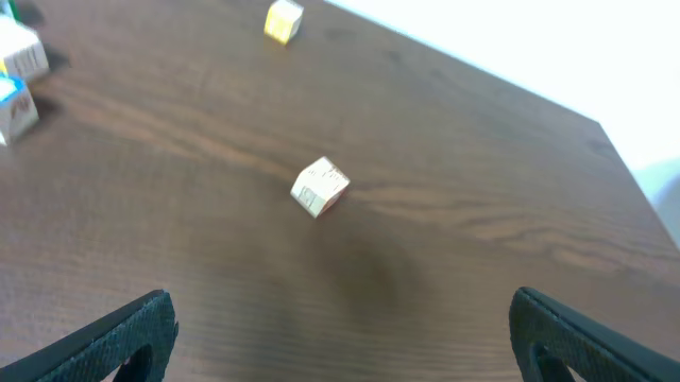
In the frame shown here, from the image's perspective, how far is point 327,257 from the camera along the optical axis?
0.266m

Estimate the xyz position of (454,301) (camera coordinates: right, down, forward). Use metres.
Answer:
(0.099, 0.095, 0.289)

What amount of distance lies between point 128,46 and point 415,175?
11.70 inches

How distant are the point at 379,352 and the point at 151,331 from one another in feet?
0.617

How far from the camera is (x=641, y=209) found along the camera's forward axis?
0.527m

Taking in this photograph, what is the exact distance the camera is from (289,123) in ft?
1.082

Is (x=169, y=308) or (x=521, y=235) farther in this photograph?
(x=521, y=235)

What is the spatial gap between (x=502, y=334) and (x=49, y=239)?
0.334 m

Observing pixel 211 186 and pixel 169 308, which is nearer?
pixel 169 308

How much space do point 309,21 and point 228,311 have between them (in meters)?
0.378

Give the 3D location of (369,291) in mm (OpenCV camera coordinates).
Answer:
(25, 78, 263)

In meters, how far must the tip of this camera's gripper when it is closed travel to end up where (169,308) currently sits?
0.046

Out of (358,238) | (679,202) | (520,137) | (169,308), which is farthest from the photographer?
(679,202)

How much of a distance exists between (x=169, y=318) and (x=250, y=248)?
0.151 meters

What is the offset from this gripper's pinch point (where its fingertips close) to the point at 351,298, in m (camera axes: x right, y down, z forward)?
(0.011, 0.046, 0.159)

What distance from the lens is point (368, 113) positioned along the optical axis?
389 mm

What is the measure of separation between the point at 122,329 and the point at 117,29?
33.1 cm

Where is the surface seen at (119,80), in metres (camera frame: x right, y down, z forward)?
(-0.178, -0.090, 0.280)

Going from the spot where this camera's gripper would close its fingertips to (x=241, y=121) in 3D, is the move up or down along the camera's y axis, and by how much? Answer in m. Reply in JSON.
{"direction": "up", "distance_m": 0.096}

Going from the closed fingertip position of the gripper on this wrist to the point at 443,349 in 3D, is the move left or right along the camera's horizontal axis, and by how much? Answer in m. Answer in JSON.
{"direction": "right", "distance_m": 0.081}

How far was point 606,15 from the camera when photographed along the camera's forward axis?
52.8cm

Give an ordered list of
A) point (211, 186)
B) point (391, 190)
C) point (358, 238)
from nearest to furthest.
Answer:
point (211, 186)
point (358, 238)
point (391, 190)

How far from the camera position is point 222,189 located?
0.263 m

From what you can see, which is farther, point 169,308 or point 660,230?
point 660,230

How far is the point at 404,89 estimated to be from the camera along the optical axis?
1.468 feet

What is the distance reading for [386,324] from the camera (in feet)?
0.832

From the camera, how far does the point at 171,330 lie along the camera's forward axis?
96 mm
